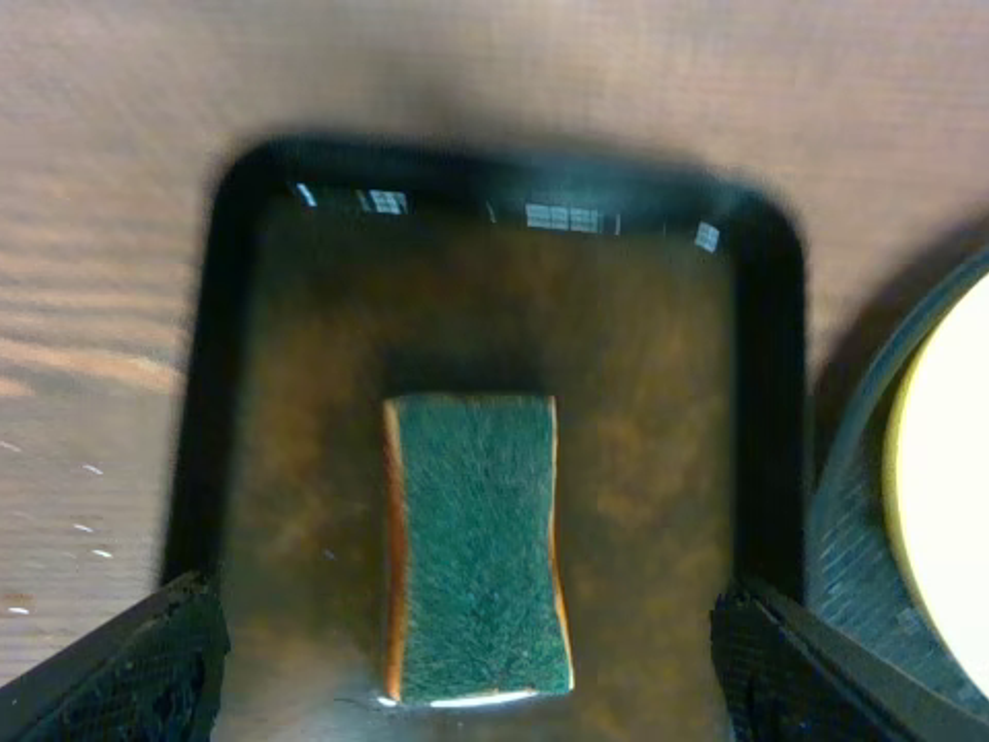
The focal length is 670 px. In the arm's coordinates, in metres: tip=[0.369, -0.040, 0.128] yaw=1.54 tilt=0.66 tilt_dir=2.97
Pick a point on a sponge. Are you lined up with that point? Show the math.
Sponge: at (472, 547)
Spot straight below the gripper: (429, 555)
Gap right in the picture ≈ 0.012 m
Gap up in the picture ≈ 0.002 m
Picture right, in the arm's axes = (cos(yaw), sin(yaw)) = (cos(1.54), sin(1.54)) = (0.031, 1.000)
Picture up, in the arm's axes = (-sin(yaw), cos(yaw)) = (-1.000, 0.031)
Move = gap right × picture right + gap up × picture up = 0.012 × (0.031, 1.000) + 0.002 × (-1.000, 0.031) = (-0.002, 0.012) m
Target = tip + move = (0.369, -0.040) + (-0.002, 0.012) = (0.367, -0.028) m
Distance to move = √((-0.002)² + 0.012²) = 0.012 m
Lined up (within 0.02 m)? 0.012 < 0.02, so yes
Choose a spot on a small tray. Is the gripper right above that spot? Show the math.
Small tray: at (759, 392)
Spot straight below the gripper: (429, 555)
Gap right in the picture ≈ 0.110 m
Gap up in the picture ≈ 0.052 m
Picture right, in the arm's axes = (cos(yaw), sin(yaw)) = (cos(1.54), sin(1.54)) = (0.031, 1.000)
Picture up, in the arm's axes = (-sin(yaw), cos(yaw)) = (-1.000, 0.031)
Move = gap right × picture right + gap up × picture up = 0.110 × (0.031, 1.000) + 0.052 × (-1.000, 0.031) = (-0.049, 0.112) m
Target = tip + move = (0.369, -0.040) + (-0.049, 0.112) = (0.320, 0.072) m
Distance to move = √((-0.049)² + 0.112²) = 0.122 m
Lined up (within 0.02 m)? 0.122 ≥ 0.02, so no
